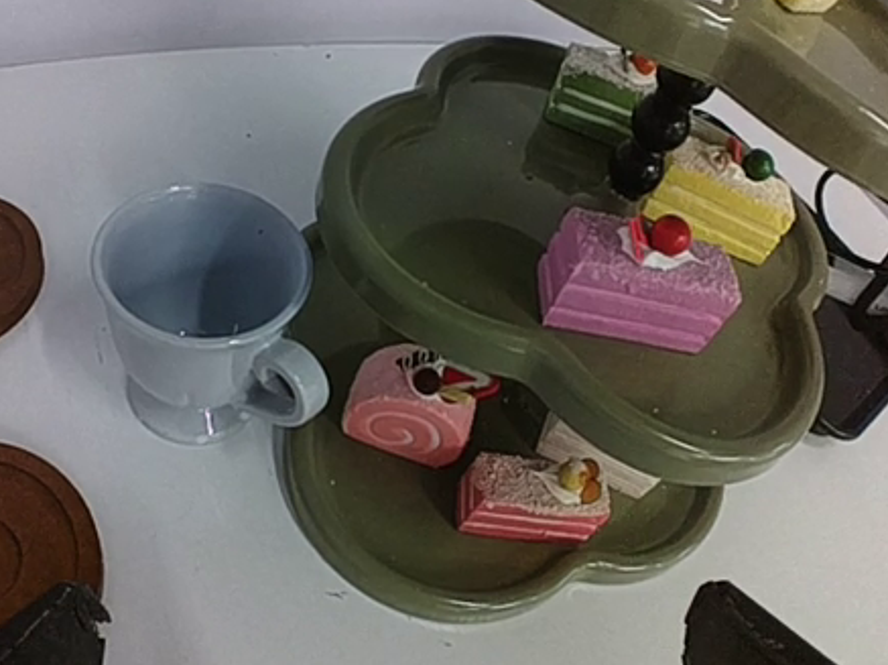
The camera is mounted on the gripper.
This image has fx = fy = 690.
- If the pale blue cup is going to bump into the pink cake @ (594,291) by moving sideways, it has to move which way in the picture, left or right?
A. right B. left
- A
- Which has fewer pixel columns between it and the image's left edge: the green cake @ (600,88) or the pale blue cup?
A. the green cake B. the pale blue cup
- B
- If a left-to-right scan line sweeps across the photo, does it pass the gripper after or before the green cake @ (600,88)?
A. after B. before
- B
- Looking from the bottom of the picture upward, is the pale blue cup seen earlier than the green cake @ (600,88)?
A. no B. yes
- B
